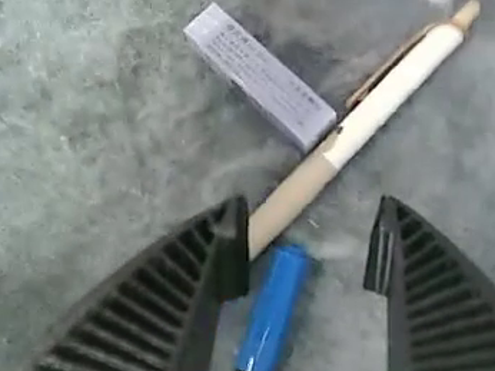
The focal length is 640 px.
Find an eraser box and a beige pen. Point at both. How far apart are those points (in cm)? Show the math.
Eraser box: pixel (256, 76), depth ≈ 21.6 cm
Beige pen: pixel (362, 126), depth ≈ 21.4 cm
Difference in the image plane ≈ 3.9 cm
Depth difference = 21.6 − 21.4 = 0.2 cm
Straight-line distance = √(difference in the image plane² + depth difference²) = √(3.9² + 0.2²) = 3.9 cm
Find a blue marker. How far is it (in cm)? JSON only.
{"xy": [259, 334], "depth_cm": 19.8}
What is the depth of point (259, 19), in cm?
23.8
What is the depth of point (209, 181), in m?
0.224
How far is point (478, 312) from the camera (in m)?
0.097
